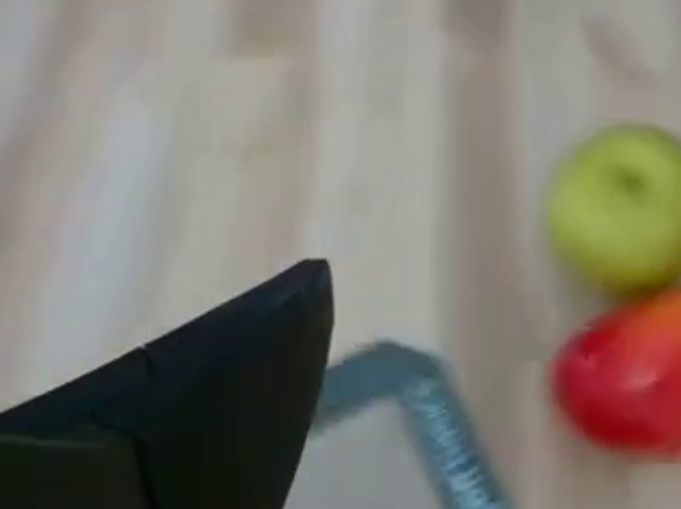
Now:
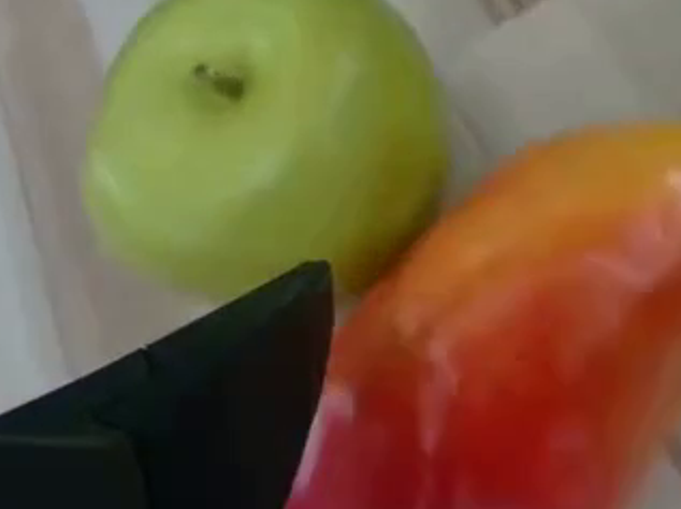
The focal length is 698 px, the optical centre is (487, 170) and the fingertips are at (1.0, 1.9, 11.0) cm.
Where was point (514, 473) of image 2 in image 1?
out of view
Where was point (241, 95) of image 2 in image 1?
[638, 192]
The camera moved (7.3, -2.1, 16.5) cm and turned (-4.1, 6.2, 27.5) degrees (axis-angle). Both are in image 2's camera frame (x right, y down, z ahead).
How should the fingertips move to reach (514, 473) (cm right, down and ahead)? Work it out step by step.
Same point in image 1: out of view, so can't triangulate
Estimated depth ~ 10.9 cm
Right of the camera = (x - centre x) * depth / focal length = (514 - 487) * 10.9 / 698 = 0.4 cm
Down from the camera = (y - centre y) * depth / focal length = (473 - 170) * 10.9 / 698 = 4.7 cm
Offset = (right, down, depth) - fingertips = (0.4, 4.7, 10.9) - (1.0, 1.9, 11.0) = (-0.6, 2.8, -0.1) cm
Would closing now pinch that exact spot? no
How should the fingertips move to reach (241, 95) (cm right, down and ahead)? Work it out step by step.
Same point in image 1: (638, 192)
Lens distortion: small
Without the rotation = (638, 192) rotated by (4.1, -6.2, -27.5) degrees = (545, 90)
Shift in x = 545 - 241 = 304 px
Pixels from centre = 545 - 487 = 58 px
Depth = (focal length * move right - pixels from centre * move ahead) / shift = (698 * 7.3 - 58 * 16.5) / 304 = (5095.4 - 957) / 304 = 4138.4 / 304 = 13.6 cm
Right of the camera = (x - centre x) * depth / focal length = (241 - 487) * 13.6 / 698 = -4.8 cm
Down from the camera = (y - centre y) * depth / focal length = (95 - 170) * 13.6 / 698 = -1.5 cm
Offset = (right, down, depth) - fingertips = (-4.8, -1.5, 13.6) - (1.0, 1.9, 11.0) = (-5.8, -3.4, 2.6) cm
Would closing now pinch that exact spot? no
